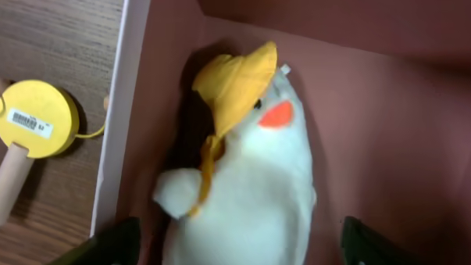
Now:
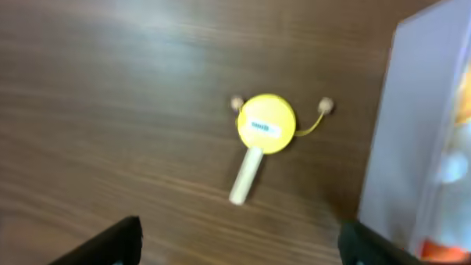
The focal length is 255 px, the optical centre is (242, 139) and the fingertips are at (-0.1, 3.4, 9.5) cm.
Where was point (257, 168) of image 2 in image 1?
[23, 177]
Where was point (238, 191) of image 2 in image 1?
out of view
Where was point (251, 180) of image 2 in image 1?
[13, 193]
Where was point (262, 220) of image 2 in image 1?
[37, 247]
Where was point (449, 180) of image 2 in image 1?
[172, 213]
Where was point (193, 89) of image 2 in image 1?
out of view
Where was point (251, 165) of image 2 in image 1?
[6, 171]
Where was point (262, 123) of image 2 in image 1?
[28, 117]
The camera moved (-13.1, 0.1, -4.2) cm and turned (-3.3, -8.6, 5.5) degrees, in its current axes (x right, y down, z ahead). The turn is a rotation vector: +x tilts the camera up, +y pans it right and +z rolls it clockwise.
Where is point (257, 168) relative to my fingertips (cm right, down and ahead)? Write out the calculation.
Same point in image 1: (23, 177)
Lens distortion: small
Corrected for the turn = (23, 177) rotated by (3.3, 8.6, -5.5) degrees = (87, 176)
Disparity in x = 87 - 257 = -170 px
Pixels from centre = 87 - 242 = -155 px
Depth = (focal length · move right - pixels from centre · move ahead) / disparity = (255 · (-13.1) - (-155) · (-4.2)) / (-170) = (-3340.5 - 651) / (-170) = -3991.5 / (-170) = 23.5 cm
Right of the camera = (x - centre x) · depth / focal length = (257 - 242) · 23.5 / 255 = 1.4 cm
Down from the camera = (y - centre y) · depth / focal length = (168 - 139) · 23.5 / 255 = 2.7 cm
Offset = (right, down, depth) - fingertips = (1.4, 2.7, 23.5) - (-0.1, 3.4, 9.5) = (1.5, -0.7, 14.0) cm
Between the fingers? no
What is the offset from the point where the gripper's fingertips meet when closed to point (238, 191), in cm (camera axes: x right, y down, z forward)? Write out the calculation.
Same point in image 1: out of view, so can't triangulate
Depth ≈ 23.0 cm
Right of the camera = (x - centre x) · depth / focal length = (238 - 242) · 23.0 / 255 = -0.4 cm
Down from the camera = (y - centre y) · depth / focal length = (191 - 139) · 23.0 / 255 = 4.7 cm
Offset = (right, down, depth) - fingertips = (-0.4, 4.7, 23.0) - (-0.1, 3.4, 9.5) = (-0.3, 1.3, 13.5) cm
Between the fingers? no
